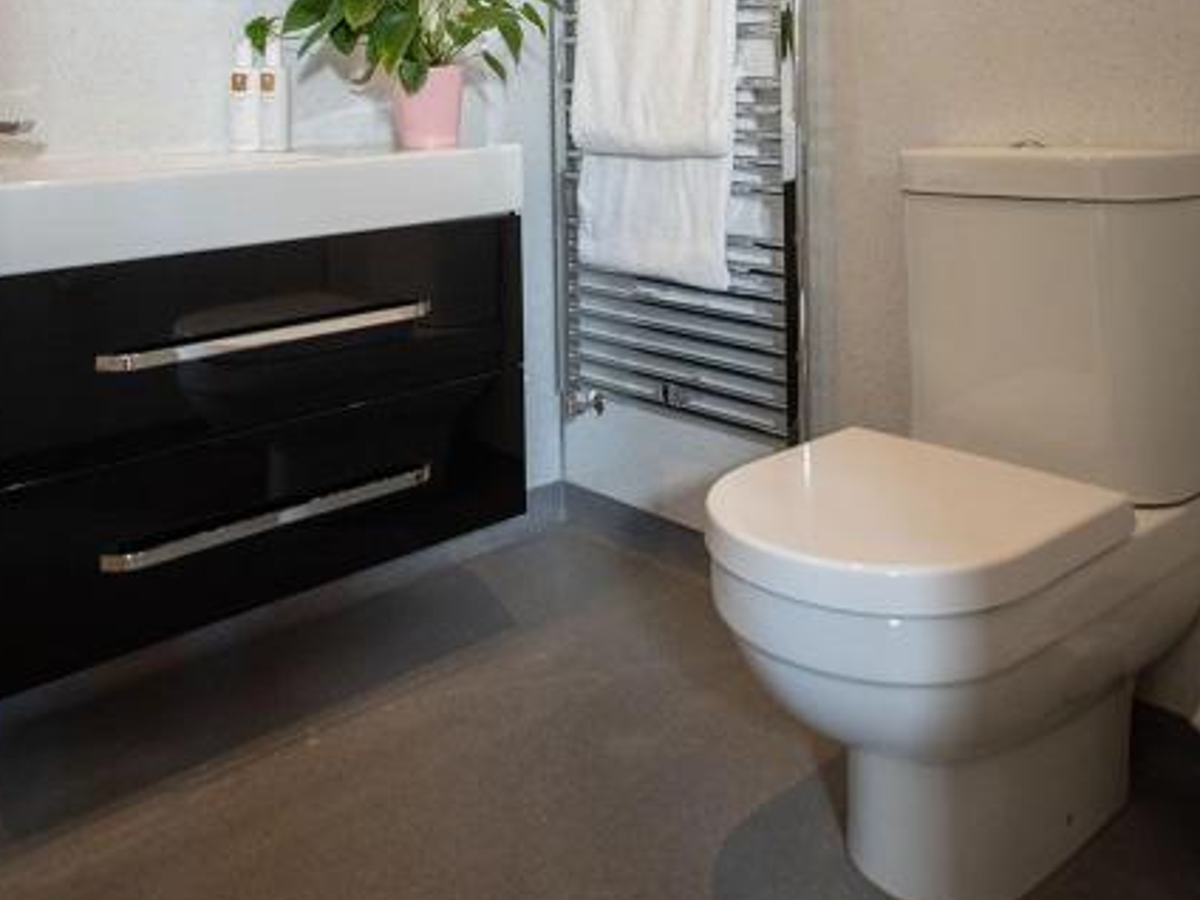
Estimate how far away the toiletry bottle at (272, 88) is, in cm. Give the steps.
Edge pixels: (273, 38), (275, 151)
Physical span ≈ 17.7 cm
Apparent span = √((275 - 273)² + (151 - 38)²) = 113 px
Focal length ≈ 1180 px
Distance = focal length × physical span / apparent span = 1180 × 17.7 / 113 = 184.8 cm
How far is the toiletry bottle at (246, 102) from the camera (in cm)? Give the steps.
Edge pixels: (244, 38), (244, 152)
Physical span ≈ 17.6 cm
Apparent span = 152 - 38 = 114 px
Distance = focal length × physical span / apparent span = 1180 × 17.6 / 114 = 182.2 cm
